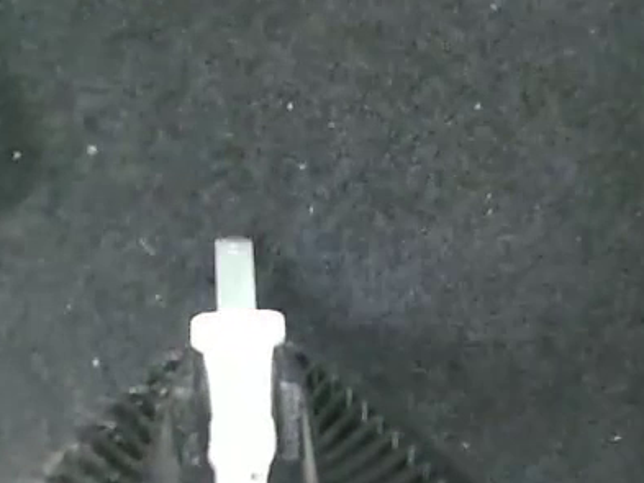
Tell me the distance from the viewpoint to point <18, 49>.
1: 5.5 centimeters
2: 11.8 centimeters
-> 2
Can you estimate how far point <87, 223> is from point <107, 61>?
1: 5.4 centimeters
2: 2.7 centimeters
-> 2
Tell me how far into the scene point <107, 61> sits, measured from the camera.
1: 30.3 centimeters
2: 12.0 centimeters
3: 19.1 centimeters
-> 2
Depth estimate for point <579, 159>, please.
1: 6.5 centimeters
2: 9.3 centimeters
3: 4.5 centimeters
4: 13.4 centimeters
-> 4
